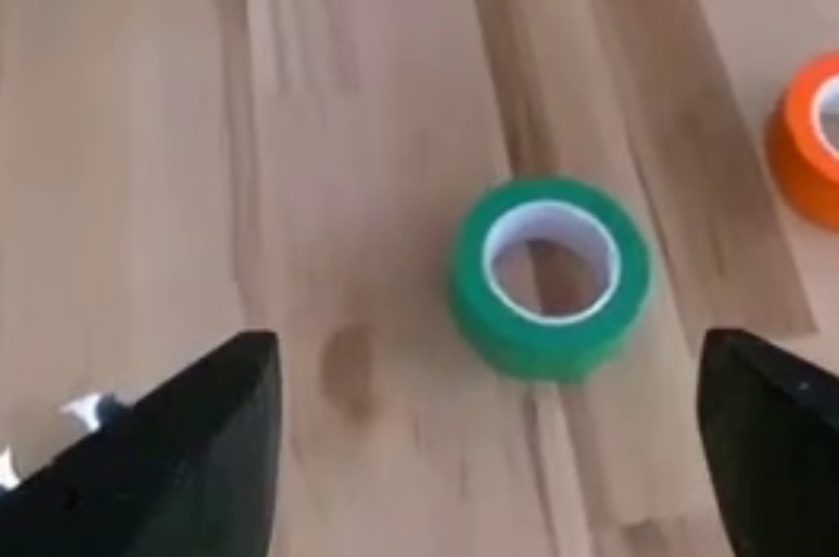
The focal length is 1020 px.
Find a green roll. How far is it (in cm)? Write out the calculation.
Position in the image: (555, 210)
Endpoints: (550, 178), (550, 378)
Size in pixels = 378 - 178 = 200 px
Actual size ~ 6.4 cm
Depth = focal length * actual size / size in pixels = 1020 * 6.4 / 200 = 32.6 cm
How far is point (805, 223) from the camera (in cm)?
35.7
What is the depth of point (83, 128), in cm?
37.7
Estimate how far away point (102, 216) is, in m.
0.358
